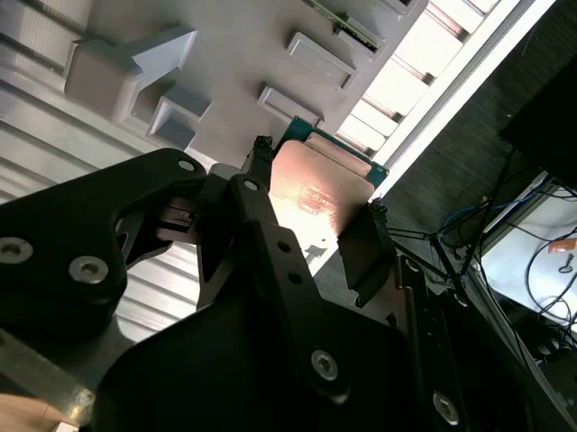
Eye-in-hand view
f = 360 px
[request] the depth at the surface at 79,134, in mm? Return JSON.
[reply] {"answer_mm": 336}
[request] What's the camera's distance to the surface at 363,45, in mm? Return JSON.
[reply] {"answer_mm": 262}
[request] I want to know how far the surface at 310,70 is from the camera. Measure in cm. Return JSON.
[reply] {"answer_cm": 29.2}
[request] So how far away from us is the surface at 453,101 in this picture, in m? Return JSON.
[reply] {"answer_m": 0.312}
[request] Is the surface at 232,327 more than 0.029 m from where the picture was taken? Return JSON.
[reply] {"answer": true}
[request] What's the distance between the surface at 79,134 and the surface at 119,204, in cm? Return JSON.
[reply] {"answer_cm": 31.0}
